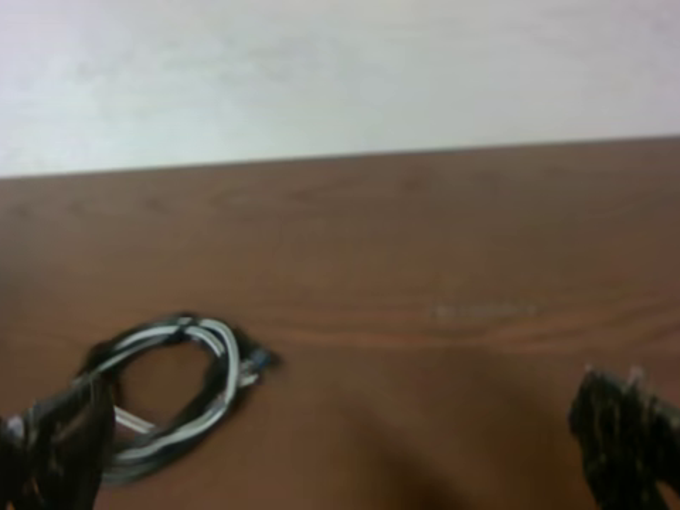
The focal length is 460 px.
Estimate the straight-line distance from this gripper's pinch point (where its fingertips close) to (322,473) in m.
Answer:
0.20

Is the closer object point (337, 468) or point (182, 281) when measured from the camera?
point (337, 468)

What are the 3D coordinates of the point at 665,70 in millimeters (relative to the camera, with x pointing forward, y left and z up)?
(528, -374, 213)

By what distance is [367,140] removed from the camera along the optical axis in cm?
61.4

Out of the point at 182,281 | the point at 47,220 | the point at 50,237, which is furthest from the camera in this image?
the point at 47,220

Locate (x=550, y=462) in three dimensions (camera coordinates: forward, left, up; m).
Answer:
(0.261, -0.119, -0.118)

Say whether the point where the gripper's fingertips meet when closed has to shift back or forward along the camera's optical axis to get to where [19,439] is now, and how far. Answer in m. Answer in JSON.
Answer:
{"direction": "back", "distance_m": 0.028}

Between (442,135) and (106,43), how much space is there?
44.5 centimetres

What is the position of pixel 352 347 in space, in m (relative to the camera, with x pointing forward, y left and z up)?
(0.347, -0.009, -0.070)

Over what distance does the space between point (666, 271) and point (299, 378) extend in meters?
0.31

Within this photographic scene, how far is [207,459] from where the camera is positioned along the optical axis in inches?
11.28

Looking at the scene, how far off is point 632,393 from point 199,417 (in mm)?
268

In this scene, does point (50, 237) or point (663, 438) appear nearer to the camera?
point (663, 438)

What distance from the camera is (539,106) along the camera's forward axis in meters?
0.57

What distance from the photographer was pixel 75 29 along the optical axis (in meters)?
0.57

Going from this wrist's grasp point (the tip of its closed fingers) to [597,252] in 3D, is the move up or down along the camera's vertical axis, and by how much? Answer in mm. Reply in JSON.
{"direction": "up", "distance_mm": 36}

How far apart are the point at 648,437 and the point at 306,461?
0.782 feet

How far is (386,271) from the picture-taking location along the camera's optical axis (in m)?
0.41

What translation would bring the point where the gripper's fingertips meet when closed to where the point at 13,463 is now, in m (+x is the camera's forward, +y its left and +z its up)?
(-0.031, 0.045, 0.005)

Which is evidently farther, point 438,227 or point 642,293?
point 438,227

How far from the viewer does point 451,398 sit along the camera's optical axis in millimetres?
302

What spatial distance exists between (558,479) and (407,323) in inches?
5.73

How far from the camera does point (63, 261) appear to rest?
49.2cm

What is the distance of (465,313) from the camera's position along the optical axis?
1.189 ft

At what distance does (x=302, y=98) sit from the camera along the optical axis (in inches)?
23.20

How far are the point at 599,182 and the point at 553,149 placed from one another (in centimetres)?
9.1

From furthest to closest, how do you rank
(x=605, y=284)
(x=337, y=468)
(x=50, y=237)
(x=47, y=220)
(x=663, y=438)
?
(x=47, y=220), (x=50, y=237), (x=605, y=284), (x=337, y=468), (x=663, y=438)
